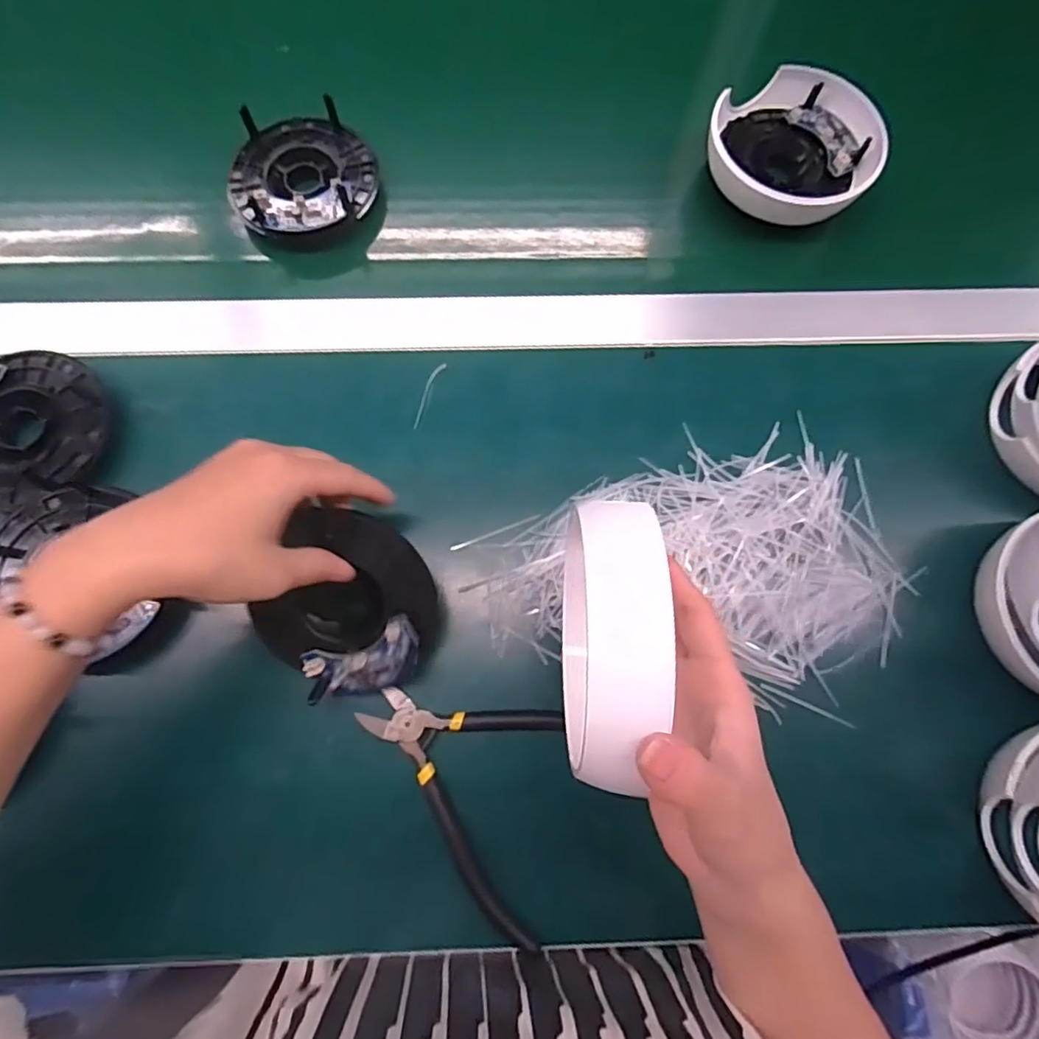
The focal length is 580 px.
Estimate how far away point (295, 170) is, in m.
0.393
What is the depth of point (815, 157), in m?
0.394
